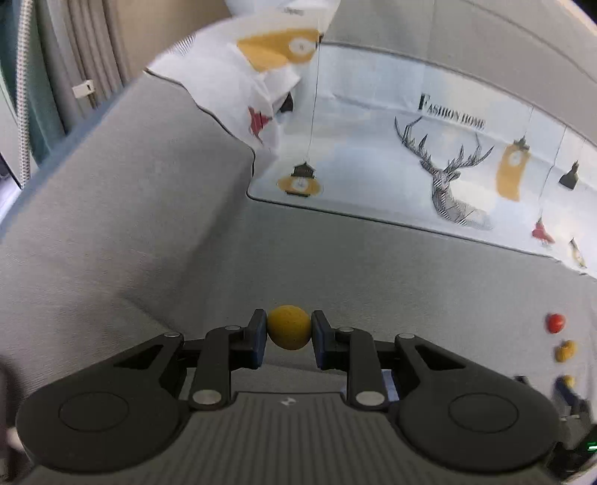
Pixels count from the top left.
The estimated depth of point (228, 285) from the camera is 11.5 inches.
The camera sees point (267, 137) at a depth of 14.8 inches.
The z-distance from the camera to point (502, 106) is 12.2 inches.
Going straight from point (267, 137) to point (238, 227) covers 5.8 inches.
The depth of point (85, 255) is 5.6 inches.
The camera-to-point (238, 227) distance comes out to 12.6 inches.
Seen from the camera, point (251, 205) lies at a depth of 13.8 inches.
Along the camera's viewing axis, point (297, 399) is 2.4 inches out.
